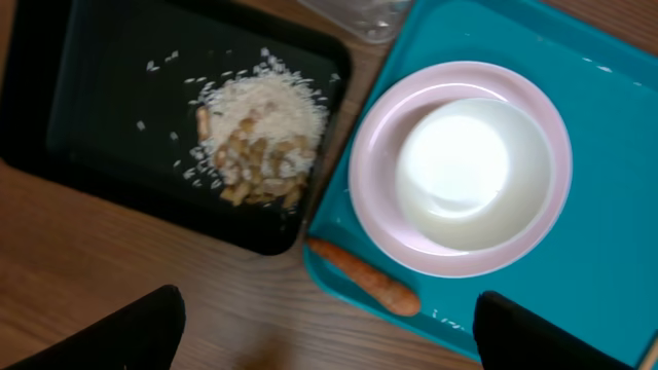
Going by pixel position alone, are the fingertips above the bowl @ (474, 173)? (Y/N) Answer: N.
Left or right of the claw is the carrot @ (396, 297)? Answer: Right.
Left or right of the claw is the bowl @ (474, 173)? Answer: Right.
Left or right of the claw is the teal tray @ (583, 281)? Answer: Right.
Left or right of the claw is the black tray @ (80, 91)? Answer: Left.
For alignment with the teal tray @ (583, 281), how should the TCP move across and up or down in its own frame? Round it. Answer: Right: 24 cm; down: 15 cm.
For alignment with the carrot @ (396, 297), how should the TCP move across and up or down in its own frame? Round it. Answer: Right: 6 cm; down: 15 cm.
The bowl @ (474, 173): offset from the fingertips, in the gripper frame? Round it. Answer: Right: 13 cm; down: 5 cm; forward: 21 cm.
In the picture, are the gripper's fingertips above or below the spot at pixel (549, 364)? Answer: Above.
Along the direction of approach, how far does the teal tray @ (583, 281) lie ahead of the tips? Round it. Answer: About 17 cm.
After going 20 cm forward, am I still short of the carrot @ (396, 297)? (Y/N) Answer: N.
